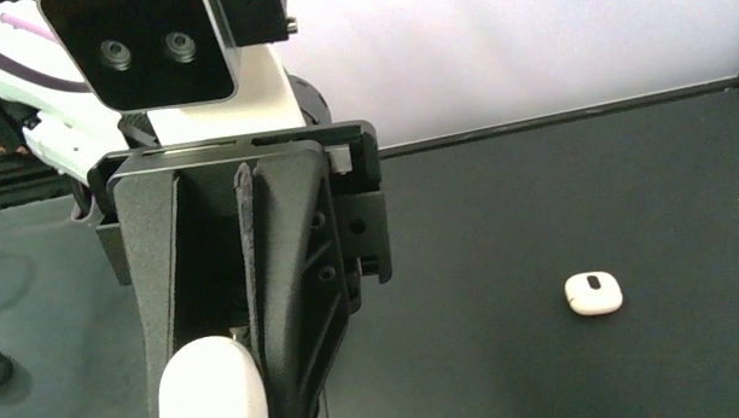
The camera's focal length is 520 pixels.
Query: Now determine: the spot at pixel column 315, row 216 or the spot at pixel column 600, row 87, which is farther from the camera?
Result: spot at pixel column 600, row 87
Query: how far is the spot at pixel column 117, row 76 from the spot at pixel column 574, row 170 in real life
[centimeters] Roughly is fine. Just the number.
Result: 61
Query: What's the camera's distance to the spot at pixel column 117, row 76 in centimeters? Roughly is fine. Just the number.
Result: 15
Query: Can you tell if the spot at pixel column 452, row 213 is more than 30 centimeters away from the camera?
Result: yes
Query: What's the camera depth reading for the spot at pixel column 574, row 170 in centimeters? Roughly is fine. Just the number.
Result: 67
Query: Which of the two, the spot at pixel column 143, row 166 or the spot at pixel column 709, row 416, is further from the camera?
Result: spot at pixel column 709, row 416
